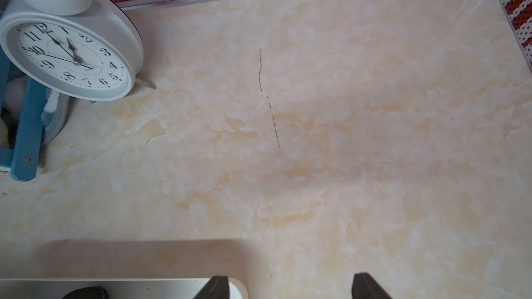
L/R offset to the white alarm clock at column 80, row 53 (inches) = left by 9
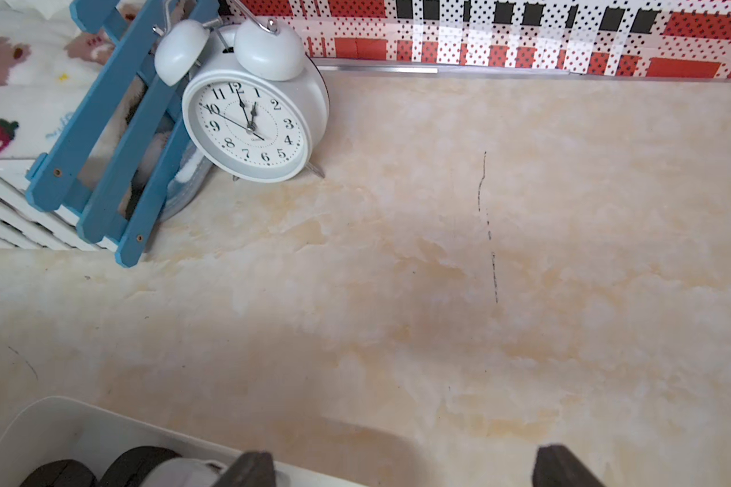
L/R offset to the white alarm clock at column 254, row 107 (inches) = left by 5
